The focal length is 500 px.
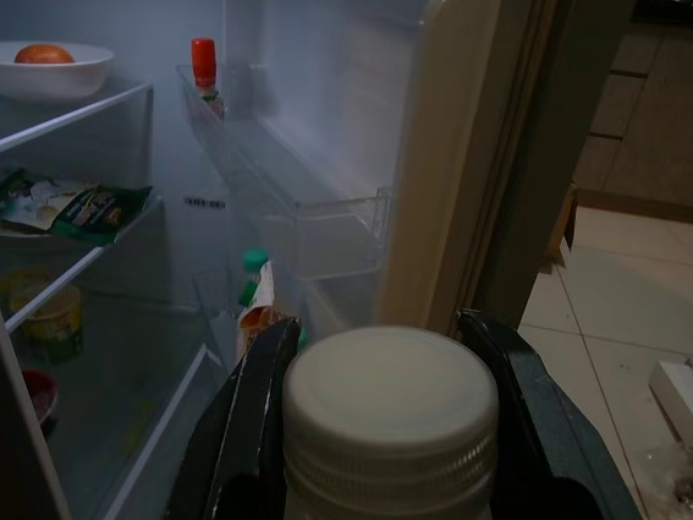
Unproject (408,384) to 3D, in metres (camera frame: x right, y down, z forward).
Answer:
(0.010, 0.020, 0.079)

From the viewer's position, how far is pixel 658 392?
4.067 ft

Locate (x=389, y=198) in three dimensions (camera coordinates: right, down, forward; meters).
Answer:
(0.027, -0.039, 0.318)

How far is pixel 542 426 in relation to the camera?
7.2 cm

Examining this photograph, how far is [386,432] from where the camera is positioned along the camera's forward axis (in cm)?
6.9

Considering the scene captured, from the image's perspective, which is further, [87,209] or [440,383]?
[87,209]

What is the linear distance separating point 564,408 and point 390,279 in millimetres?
246

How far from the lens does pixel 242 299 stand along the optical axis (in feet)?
1.79

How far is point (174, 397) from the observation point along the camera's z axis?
0.74 m

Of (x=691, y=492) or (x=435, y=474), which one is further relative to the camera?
(x=691, y=492)

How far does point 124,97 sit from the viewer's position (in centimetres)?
68.3

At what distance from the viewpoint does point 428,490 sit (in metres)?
0.07

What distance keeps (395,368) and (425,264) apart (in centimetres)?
23.8

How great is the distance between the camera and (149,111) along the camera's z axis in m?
0.72

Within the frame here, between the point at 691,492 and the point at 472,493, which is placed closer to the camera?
the point at 472,493

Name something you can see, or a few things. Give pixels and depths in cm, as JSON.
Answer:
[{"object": "white-capped bottle", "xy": [389, 415], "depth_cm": 7.3}, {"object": "orange fruit", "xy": [44, 54], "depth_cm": 56.9}, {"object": "small red-capped bottle", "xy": [204, 69], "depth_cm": 59.2}]

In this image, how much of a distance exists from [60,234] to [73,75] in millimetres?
204

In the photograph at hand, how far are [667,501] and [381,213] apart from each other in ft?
3.47
